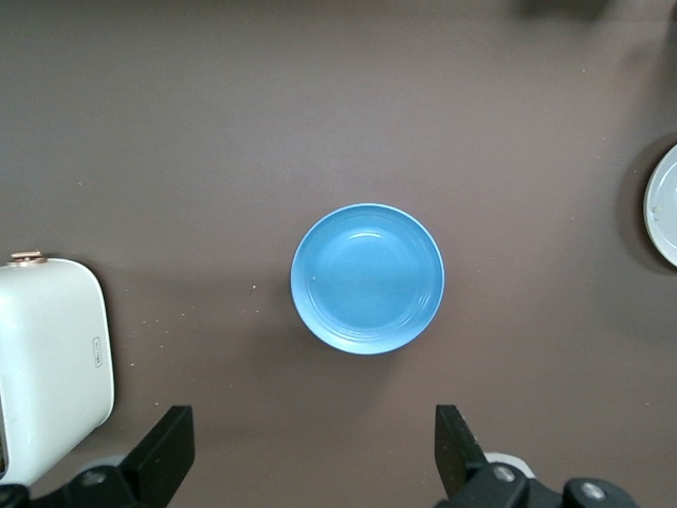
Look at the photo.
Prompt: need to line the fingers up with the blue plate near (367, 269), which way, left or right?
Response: Easy: right.

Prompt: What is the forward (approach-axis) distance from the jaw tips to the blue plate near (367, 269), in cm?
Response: About 38.4 centimetres.

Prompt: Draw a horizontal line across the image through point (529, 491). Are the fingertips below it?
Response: No.

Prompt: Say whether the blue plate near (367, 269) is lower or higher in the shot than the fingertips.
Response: In the shot, the blue plate near (367, 269) appears higher than the fingertips.

